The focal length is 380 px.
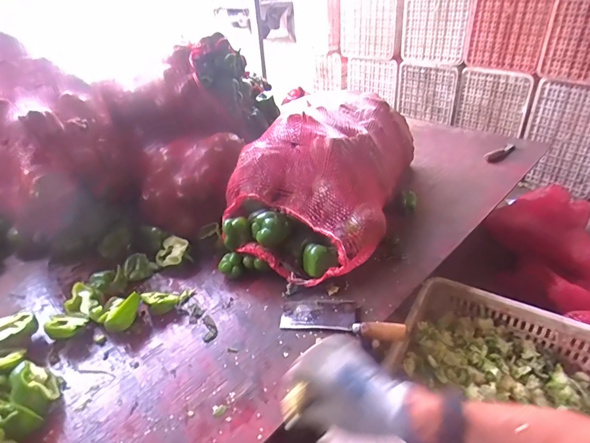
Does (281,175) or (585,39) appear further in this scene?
(585,39)

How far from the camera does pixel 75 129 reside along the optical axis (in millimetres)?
931

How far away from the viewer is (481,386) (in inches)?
33.83

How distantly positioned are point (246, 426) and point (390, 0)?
7.167 ft

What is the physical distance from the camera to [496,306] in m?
0.961

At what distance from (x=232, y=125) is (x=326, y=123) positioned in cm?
39.5

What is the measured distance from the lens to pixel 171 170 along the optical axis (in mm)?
1008

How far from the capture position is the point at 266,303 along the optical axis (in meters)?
0.879

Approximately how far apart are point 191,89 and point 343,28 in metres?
1.570

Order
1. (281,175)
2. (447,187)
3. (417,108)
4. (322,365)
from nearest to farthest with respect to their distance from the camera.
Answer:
1. (322,365)
2. (281,175)
3. (447,187)
4. (417,108)

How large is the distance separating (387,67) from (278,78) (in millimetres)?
894

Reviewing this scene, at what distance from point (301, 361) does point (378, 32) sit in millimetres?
2065

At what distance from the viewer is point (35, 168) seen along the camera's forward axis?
2.829 feet

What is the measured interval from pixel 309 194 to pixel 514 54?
149.8 cm

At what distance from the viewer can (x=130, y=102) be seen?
44.25 inches

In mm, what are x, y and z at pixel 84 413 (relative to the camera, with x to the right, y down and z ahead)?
(-371, 338, 669)

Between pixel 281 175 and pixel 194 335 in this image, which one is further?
pixel 281 175

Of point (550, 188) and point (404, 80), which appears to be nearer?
point (550, 188)

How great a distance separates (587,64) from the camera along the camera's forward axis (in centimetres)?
180.3

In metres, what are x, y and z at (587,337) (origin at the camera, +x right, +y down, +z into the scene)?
(0.691, 0.274, 0.899)

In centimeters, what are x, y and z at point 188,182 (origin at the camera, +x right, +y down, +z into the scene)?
(-28.1, -10.3, 100.5)

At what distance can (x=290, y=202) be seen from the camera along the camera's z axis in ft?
3.030

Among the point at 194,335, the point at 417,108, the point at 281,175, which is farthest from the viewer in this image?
the point at 417,108
